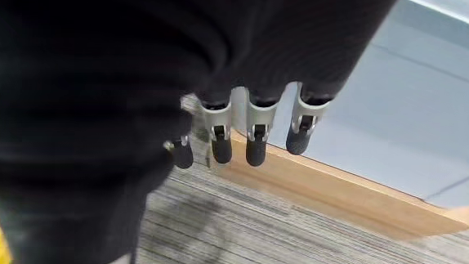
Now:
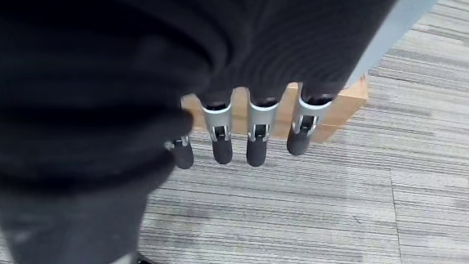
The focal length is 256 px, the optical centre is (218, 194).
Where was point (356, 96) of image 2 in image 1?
[460, 219]
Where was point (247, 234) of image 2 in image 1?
out of view
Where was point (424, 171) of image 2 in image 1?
out of view
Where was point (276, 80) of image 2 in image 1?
on the gripper
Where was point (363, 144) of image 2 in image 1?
[443, 253]
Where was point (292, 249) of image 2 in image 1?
out of view
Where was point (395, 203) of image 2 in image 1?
out of view
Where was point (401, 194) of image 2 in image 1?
out of view
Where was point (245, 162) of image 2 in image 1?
[308, 241]
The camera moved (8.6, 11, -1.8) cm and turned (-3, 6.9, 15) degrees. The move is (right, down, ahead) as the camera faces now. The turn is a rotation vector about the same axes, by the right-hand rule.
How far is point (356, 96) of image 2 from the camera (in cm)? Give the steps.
Same point in image 1: (460, 219)
Lens distortion: small
Corrected for the turn = (460, 219) rotated by (3, -6.9, -15) degrees = (405, 150)
Parallax in y = 150 − 96 = 54 px
Pixels from centre = 150 − 194 = -44 px
Depth = (focal length × move down − pixels from centre × move ahead) / parallax = (256 × 11 − (-44) × (-1.8)) / 54 = (2816 − 79.2) / 54 = 2736.8 / 54 = 50.7 cm
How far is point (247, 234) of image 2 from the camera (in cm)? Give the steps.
Same point in image 1: out of view, so can't triangulate
Estimated depth ≈ 59.3 cm
